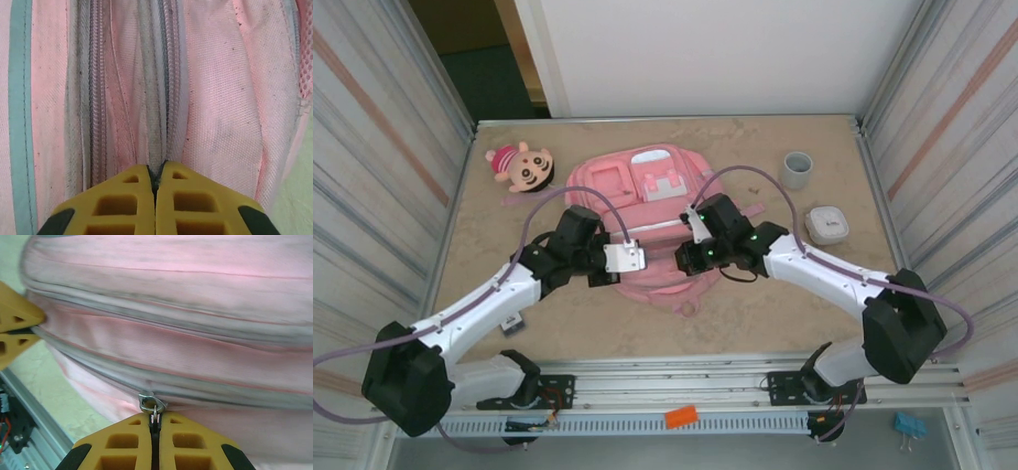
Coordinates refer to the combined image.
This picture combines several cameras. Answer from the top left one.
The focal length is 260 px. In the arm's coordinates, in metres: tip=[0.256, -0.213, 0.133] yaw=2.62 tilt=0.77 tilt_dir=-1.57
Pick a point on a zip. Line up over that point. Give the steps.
Zip: at (166, 91)
Spot straight below the gripper: (186, 169)
Gap right in the picture ≈ -0.006 m
Gap up in the picture ≈ 0.036 m
Picture right, in the arm's axes = (cos(yaw), sin(yaw)) = (cos(2.62), sin(2.62)) = (-0.867, 0.498)
Picture up, in the arm's axes = (-sin(yaw), cos(yaw)) = (-0.498, -0.867)
Move = gap right × picture right + gap up × picture up = -0.006 × (-0.867, 0.498) + 0.036 × (-0.498, -0.867) = (-0.013, -0.034) m
Target = tip + move = (0.256, -0.213) + (-0.013, -0.034) = (0.243, -0.247) m
Length of the move = √((-0.013)² + (-0.034)²) = 0.036 m
Lined up already (within 0.02 m)? 0.036 ≥ 0.02, so no
